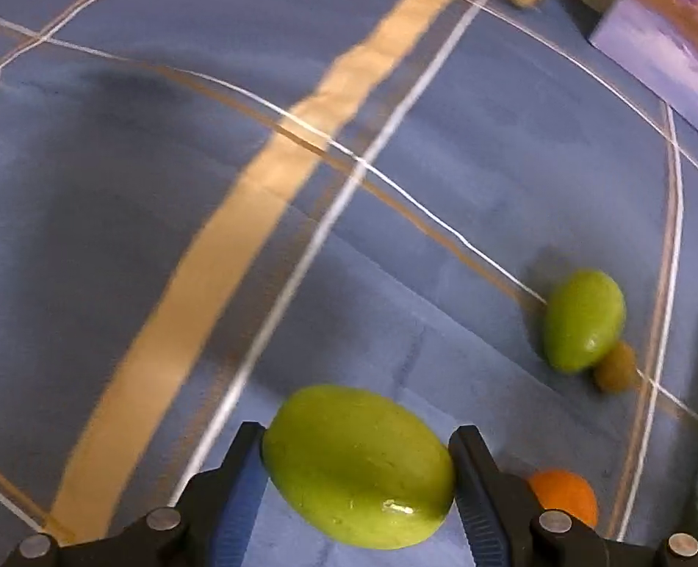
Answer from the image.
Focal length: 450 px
Prompt: Which is farther out, pixel column 660, row 206 or pixel column 289, row 208?
Response: pixel column 660, row 206

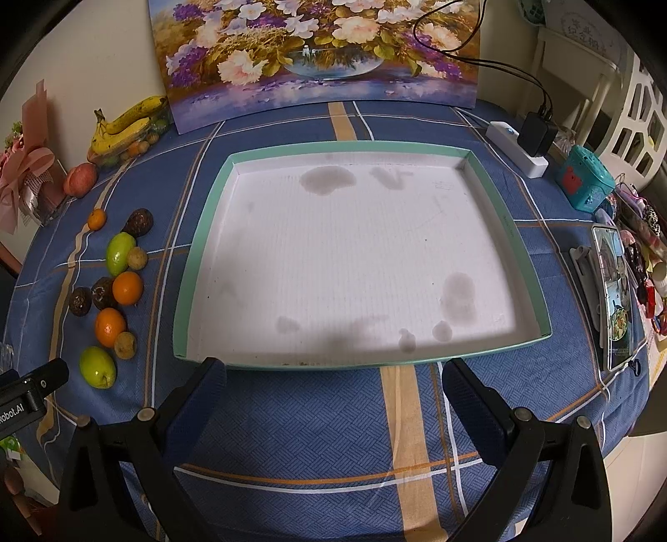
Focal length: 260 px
Prompt: Which is farther out, pixel column 379, row 219 or pixel column 439, row 484?
Response: pixel column 379, row 219

